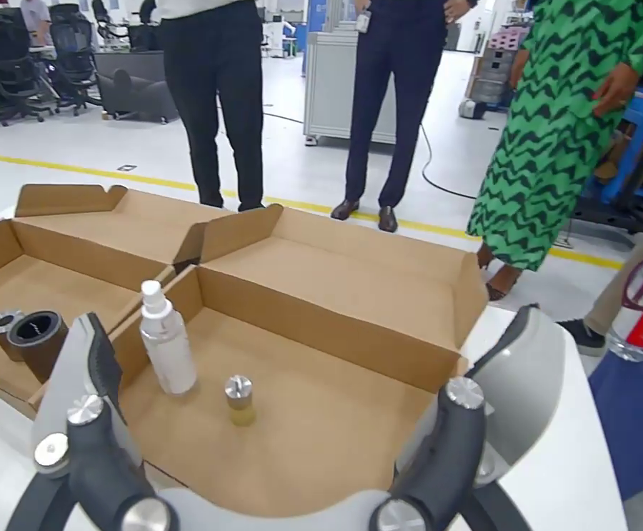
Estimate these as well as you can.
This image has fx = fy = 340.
What's the depth to the bottle near column 170, row 348?
11.7 in
Find the distance between point column 578, row 498 and the camera.
11.8 in
Quick one: point column 203, row 46 or point column 143, row 407, which is farther out from the camera?
point column 203, row 46
